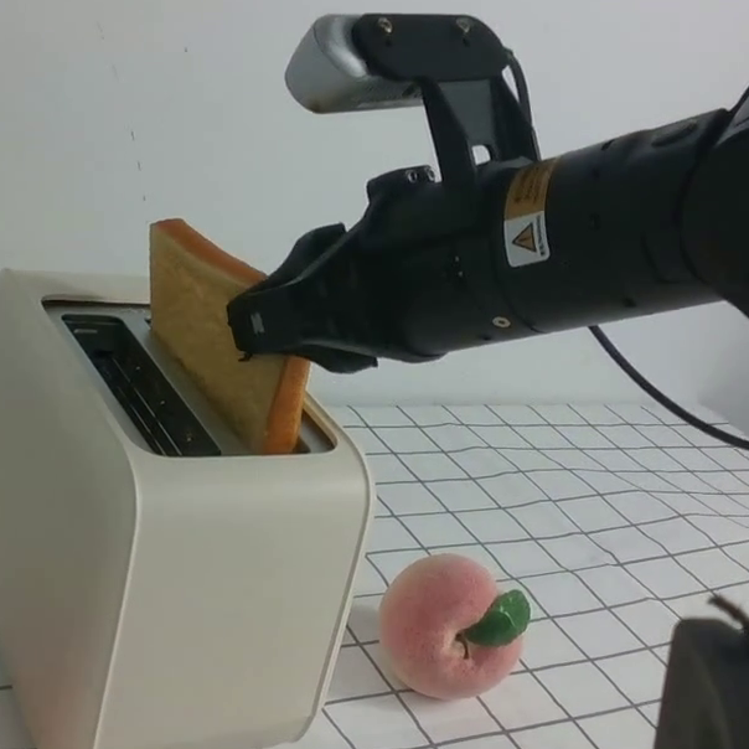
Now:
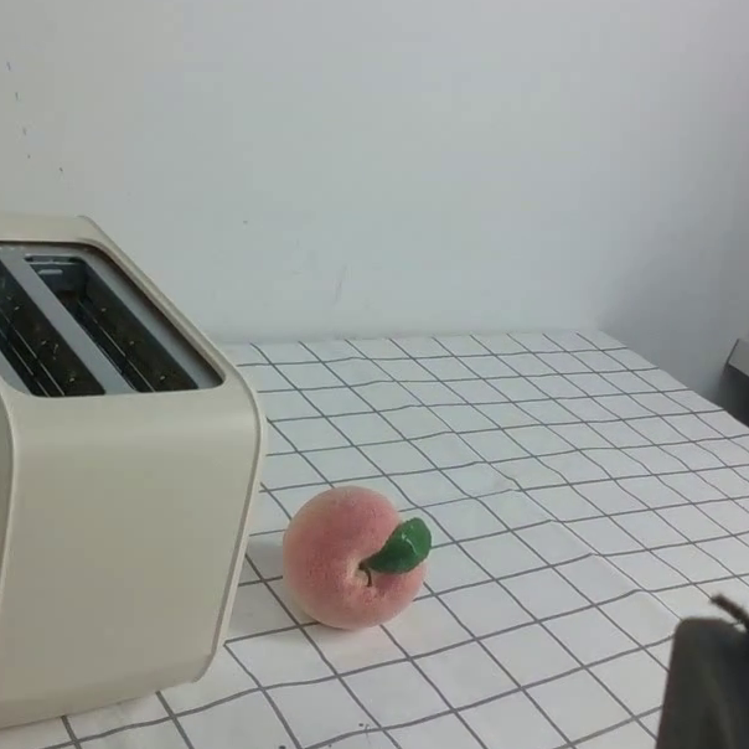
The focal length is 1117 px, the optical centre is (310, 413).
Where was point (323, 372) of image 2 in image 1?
[419, 437]
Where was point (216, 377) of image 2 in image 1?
[328, 442]
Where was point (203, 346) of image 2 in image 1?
[316, 411]
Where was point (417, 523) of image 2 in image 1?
[516, 596]
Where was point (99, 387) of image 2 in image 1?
[215, 448]
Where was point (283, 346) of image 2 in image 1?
[380, 410]
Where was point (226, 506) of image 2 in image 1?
[334, 570]
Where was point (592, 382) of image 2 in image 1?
[691, 457]
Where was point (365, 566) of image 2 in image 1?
[462, 637]
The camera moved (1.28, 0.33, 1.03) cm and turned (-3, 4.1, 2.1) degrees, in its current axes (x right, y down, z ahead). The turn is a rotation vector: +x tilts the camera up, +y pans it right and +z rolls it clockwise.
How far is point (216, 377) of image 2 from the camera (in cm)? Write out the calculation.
In image 1: (328, 442)
Lens distortion: small
Corrected for the turn = (328, 442) rotated by (3, -4.1, -2.1) degrees = (248, 384)
Disparity in x = 248 − 216 = 32 px
Pixels from centre = 248 − 310 = -62 px
Depth = (focal length × move right − pixels from centre × move ahead) / disparity = (1117 × 1.28 − (-62) × 1.03) / 32 = (1429.76 − (-63.86)) / 32 = 1493.62 / 32 = 46.7 cm
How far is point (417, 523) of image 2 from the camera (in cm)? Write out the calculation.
In image 1: (516, 596)
Lens distortion: small
Corrected for the turn = (516, 596) rotated by (3, -4.1, -2.1) degrees = (439, 529)
Disparity in x = 439 − 417 = 22 px
Pixels from centre = 439 − 310 = 129 px
Depth = (focal length × move right − pixels from centre × move ahead) / disparity = (1117 × 1.28 − 129 × 1.03) / 22 = (1429.76 − 132.87) / 22 = 1296.89 / 22 = 58.9 cm
